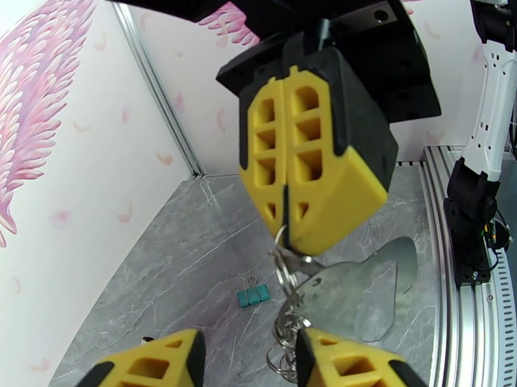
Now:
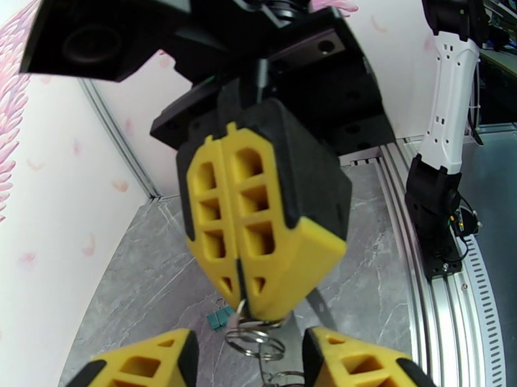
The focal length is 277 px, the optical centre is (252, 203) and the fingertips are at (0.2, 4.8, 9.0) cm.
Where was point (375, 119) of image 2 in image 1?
[424, 87]
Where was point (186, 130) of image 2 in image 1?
[251, 75]
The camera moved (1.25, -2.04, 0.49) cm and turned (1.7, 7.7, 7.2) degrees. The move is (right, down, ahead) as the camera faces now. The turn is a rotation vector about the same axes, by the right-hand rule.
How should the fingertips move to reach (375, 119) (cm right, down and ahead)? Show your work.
Match in image 1: (424, 87)
Lens distortion: too large to triangulate
Estimated depth ~ 10.2 cm
Right of the camera ~ 5.1 cm
Down from the camera ~ -3.5 cm
From the fingertips = (right, down, depth) - fingertips = (5.1, -3.5, 10.2) - (0.2, 4.8, 9.0) = (4.9, -8.3, 1.2) cm
Between the fingers? no
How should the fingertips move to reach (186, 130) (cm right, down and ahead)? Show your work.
Match in image 1: (251, 75)
Lens distortion: too large to triangulate
Estimated depth ~ 12.3 cm
Right of the camera ~ -3.1 cm
Down from the camera ~ -3.4 cm
From the fingertips = (right, down, depth) - fingertips = (-3.1, -3.4, 12.3) - (0.2, 4.8, 9.0) = (-3.3, -8.2, 3.3) cm
Between the fingers? no
